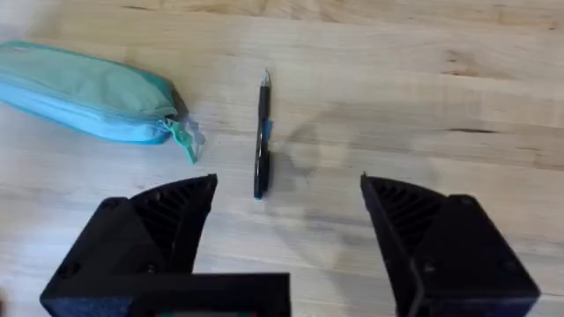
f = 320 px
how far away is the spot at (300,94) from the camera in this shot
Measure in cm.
Close to 36.7 cm.

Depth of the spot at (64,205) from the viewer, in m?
The spot at (64,205) sits about 0.401 m away.

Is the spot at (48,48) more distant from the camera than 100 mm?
yes

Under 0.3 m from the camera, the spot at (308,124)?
no

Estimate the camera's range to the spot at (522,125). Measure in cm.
I'd say 34.8 cm.

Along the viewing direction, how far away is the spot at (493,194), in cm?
I'd say 35.5 cm.

